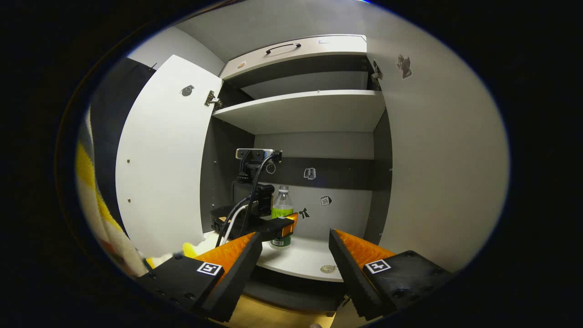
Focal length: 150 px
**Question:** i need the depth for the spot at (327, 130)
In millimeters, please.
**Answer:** I'd say 479 mm.

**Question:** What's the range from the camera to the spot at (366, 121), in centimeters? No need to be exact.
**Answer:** Estimated at 37 cm.

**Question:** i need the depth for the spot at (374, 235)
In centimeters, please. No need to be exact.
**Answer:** The spot at (374, 235) sits about 28 cm away.

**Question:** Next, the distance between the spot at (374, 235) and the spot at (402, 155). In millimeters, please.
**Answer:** Just about 241 mm.

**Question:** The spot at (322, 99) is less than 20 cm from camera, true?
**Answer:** No.

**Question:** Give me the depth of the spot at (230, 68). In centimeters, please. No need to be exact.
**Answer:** About 37 cm.

